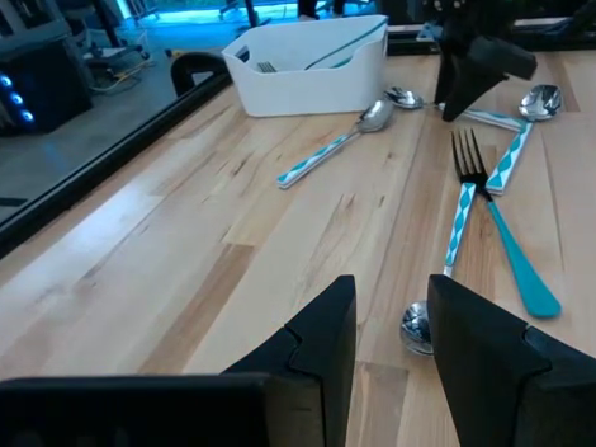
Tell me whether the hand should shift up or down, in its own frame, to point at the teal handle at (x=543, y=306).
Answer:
down
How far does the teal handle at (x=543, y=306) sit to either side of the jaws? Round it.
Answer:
0.10 m to the right
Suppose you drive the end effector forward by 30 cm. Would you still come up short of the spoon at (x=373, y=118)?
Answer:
yep
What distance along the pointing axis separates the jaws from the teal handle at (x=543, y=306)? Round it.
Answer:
0.12 m
